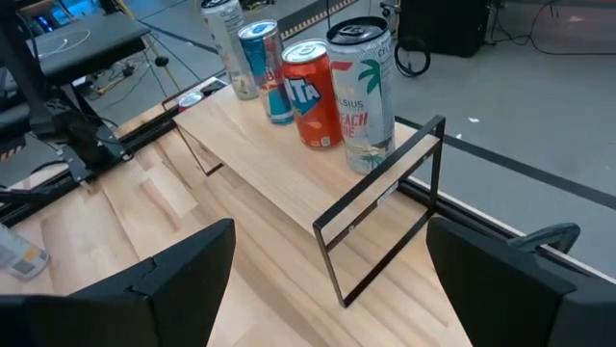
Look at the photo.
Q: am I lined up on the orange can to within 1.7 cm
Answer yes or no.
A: No
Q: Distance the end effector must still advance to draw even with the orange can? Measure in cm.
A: Ignoring sideways offset, the orange can is ahead of the fingertips along the tool axis by 25.0 cm.
